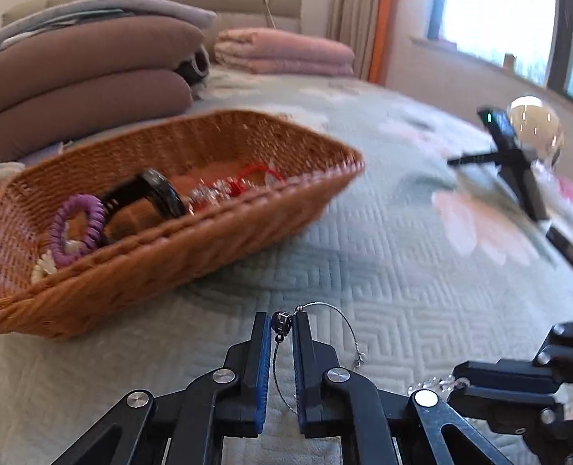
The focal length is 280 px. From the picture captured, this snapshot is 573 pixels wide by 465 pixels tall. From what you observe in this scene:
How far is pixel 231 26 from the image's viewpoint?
1324 mm

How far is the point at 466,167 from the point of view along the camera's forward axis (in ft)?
1.48

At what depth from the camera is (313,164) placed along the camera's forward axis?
9.58 inches

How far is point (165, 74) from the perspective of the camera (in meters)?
0.46

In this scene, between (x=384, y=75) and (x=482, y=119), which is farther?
(x=384, y=75)

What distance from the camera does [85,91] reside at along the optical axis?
0.35m

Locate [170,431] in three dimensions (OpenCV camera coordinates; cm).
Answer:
(-3.2, 5.5, 5.9)

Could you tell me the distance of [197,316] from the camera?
6.23 inches

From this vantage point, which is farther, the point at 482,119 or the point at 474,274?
the point at 482,119

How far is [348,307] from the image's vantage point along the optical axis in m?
0.18

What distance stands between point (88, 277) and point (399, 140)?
1.779ft

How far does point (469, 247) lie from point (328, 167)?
0.552ft

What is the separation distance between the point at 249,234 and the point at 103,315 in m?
0.10

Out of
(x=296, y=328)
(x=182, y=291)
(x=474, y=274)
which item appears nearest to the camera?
(x=296, y=328)

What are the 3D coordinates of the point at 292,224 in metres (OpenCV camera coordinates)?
(0.004, -0.006, 0.203)

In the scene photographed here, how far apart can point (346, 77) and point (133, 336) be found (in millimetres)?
1563

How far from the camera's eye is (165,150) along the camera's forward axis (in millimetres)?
259

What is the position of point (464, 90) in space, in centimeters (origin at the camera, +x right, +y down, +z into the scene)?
(115.1, -94.2, 138.9)

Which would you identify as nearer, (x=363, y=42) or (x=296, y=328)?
(x=296, y=328)

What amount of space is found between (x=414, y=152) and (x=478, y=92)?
152.2cm

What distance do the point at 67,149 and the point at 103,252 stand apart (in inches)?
16.55

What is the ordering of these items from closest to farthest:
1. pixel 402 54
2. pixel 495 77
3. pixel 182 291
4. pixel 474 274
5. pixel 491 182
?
1. pixel 182 291
2. pixel 474 274
3. pixel 491 182
4. pixel 495 77
5. pixel 402 54

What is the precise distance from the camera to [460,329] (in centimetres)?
16.6
